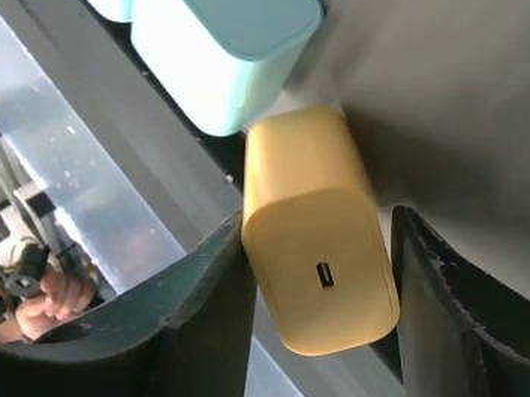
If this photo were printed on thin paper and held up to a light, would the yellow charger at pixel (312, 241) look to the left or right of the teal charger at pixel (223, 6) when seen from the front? right
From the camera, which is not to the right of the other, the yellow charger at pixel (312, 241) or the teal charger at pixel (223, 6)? the teal charger
